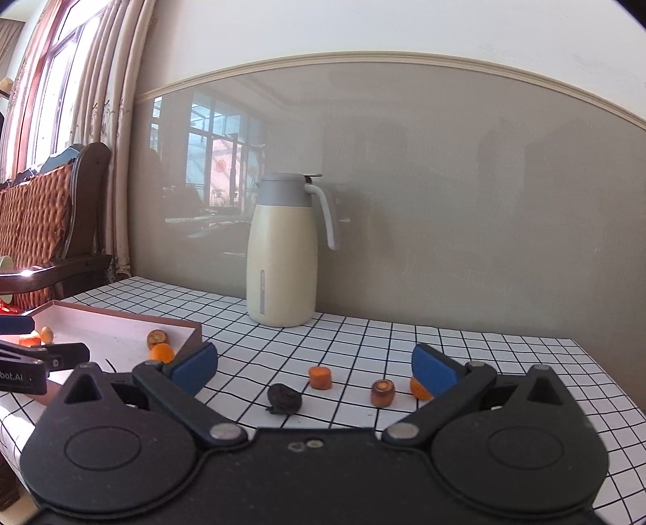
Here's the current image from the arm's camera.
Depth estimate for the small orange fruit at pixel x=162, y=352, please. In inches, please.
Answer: 13.9in.
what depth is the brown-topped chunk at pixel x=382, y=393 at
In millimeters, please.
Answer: 319mm.
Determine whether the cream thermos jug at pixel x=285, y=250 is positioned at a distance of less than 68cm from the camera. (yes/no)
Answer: Yes.
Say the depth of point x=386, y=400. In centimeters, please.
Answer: 32.1cm.
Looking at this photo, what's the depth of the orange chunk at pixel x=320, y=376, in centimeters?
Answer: 35.4cm.
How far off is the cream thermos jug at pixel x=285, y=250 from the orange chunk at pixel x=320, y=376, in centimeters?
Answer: 23.2cm.
